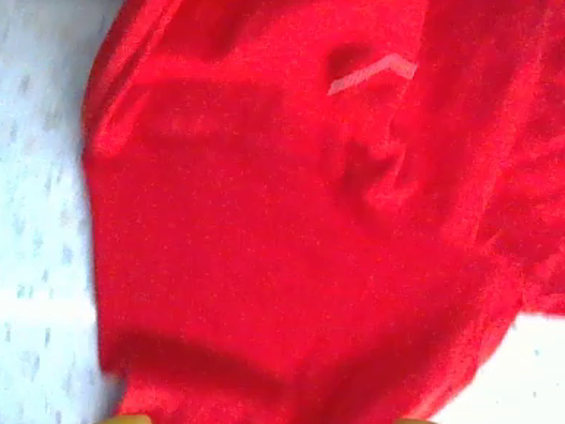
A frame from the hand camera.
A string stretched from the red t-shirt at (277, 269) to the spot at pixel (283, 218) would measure 2 centimeters.
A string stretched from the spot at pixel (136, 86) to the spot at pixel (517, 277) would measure 18 centimeters.
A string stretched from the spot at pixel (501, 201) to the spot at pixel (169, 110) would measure 14 centimeters.
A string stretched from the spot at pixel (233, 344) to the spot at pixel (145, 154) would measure 8 centimeters.
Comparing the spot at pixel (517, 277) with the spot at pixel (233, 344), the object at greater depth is the spot at pixel (517, 277).
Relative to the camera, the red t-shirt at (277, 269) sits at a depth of 21 centimeters.
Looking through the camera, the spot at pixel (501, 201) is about 24 centimeters away.
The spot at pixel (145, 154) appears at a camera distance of 18 centimeters.
